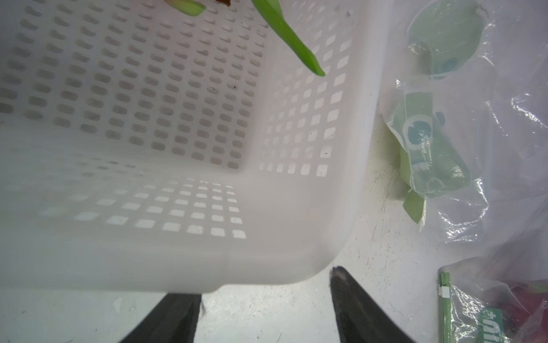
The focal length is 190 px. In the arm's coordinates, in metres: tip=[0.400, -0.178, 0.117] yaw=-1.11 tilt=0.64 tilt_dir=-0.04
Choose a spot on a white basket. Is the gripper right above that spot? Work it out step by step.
White basket: at (364, 148)
Where the gripper would land: (237, 233)
Error right in the picture ≈ 0.048 m
Error up in the picture ≈ 0.060 m
Picture right, in the arm's axes = (cos(yaw), sin(yaw)) = (cos(-1.11), sin(-1.11)) = (0.445, -0.896)
Picture up, in the arm's axes = (-sin(yaw), cos(yaw)) = (0.896, 0.445)
Move = error right × picture right + error up × picture up = 0.048 × (0.445, -0.896) + 0.060 × (0.896, 0.445) = (0.075, -0.016) m
Target = tip + move = (0.400, -0.178) + (0.075, -0.016) = (0.475, -0.194) m
Distance to move = √(0.075² + (-0.016)²) = 0.077 m
Lined up (within 0.02 m)? 0.077 ≥ 0.02, so no
